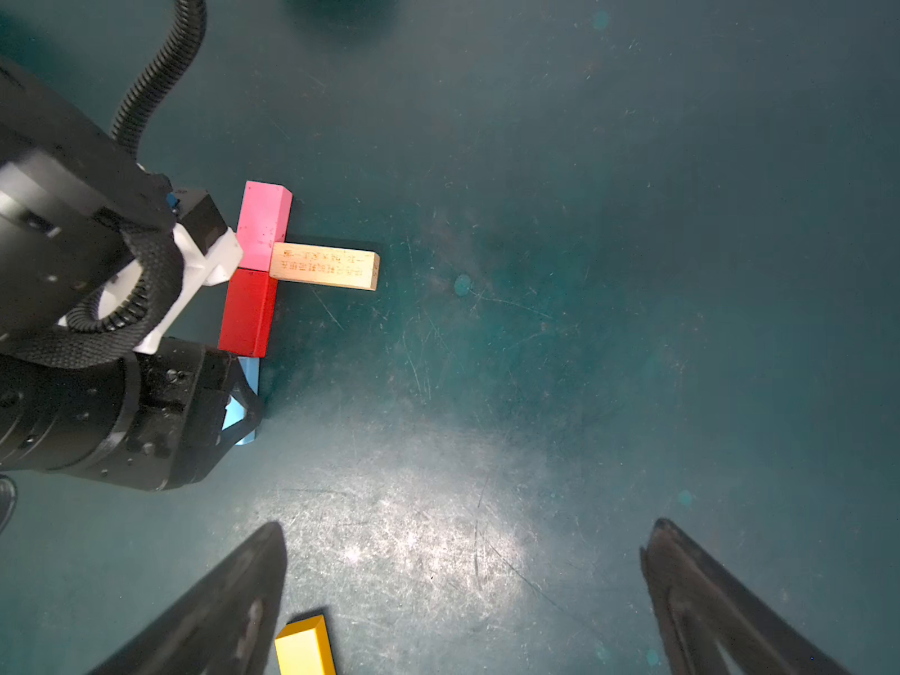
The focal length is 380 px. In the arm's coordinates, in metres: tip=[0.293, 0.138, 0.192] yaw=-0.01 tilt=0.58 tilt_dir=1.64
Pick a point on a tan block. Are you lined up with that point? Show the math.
Tan block: at (325, 268)
Going straight down, the gripper lands at: (469, 437)
Error right in the picture ≈ -0.106 m
Error up in the picture ≈ 0.114 m
Picture right, in the arm's axes = (cos(yaw), sin(yaw)) = (cos(-0.01), sin(-0.01)) = (1.000, -0.010)
Picture up, in the arm's axes = (-sin(yaw), cos(yaw)) = (0.010, 1.000)
Move = error right × picture right + error up × picture up = -0.106 × (1.000, -0.010) + 0.114 × (0.010, 1.000) = (-0.105, 0.115) m
New position = tip + move = (0.293, 0.138) + (-0.105, 0.115) = (0.188, 0.253) m
Length of the move = √((-0.105)² + 0.115²) = 0.156 m
Lined up (within 0.02 m)? 0.156 ≥ 0.02, so no
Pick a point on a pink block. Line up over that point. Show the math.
Pink block: at (263, 225)
Going straight down, the gripper lands at: (469, 437)
Error right in the picture ≈ -0.154 m
Error up in the picture ≈ 0.144 m
Picture right, in the arm's axes = (cos(yaw), sin(yaw)) = (cos(-0.01), sin(-0.01)) = (1.000, -0.010)
Picture up, in the arm's axes = (-sin(yaw), cos(yaw)) = (0.010, 1.000)
Move = error right × picture right + error up × picture up = -0.154 × (1.000, -0.010) + 0.144 × (0.010, 1.000) = (-0.153, 0.146) m
New position = tip + move = (0.293, 0.138) + (-0.153, 0.146) = (0.140, 0.284) m
Length of the move = √((-0.153)² + 0.146²) = 0.211 m
Lined up already (within 0.02 m)? 0.211 ≥ 0.02, so no
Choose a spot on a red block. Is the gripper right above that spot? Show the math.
Red block: at (249, 313)
Going straight down, the gripper lands at: (469, 437)
Error right in the picture ≈ -0.163 m
Error up in the picture ≈ 0.082 m
Picture right, in the arm's axes = (cos(yaw), sin(yaw)) = (cos(-0.01), sin(-0.01)) = (1.000, -0.010)
Picture up, in the arm's axes = (-sin(yaw), cos(yaw)) = (0.010, 1.000)
Move = error right × picture right + error up × picture up = -0.163 × (1.000, -0.010) + 0.082 × (0.010, 1.000) = (-0.162, 0.084) m
New position = tip + move = (0.293, 0.138) + (-0.162, 0.084) = (0.131, 0.222) m
Length of the move = √((-0.162)² + 0.084²) = 0.182 m
Lined up (within 0.02 m)? 0.182 ≥ 0.02, so no
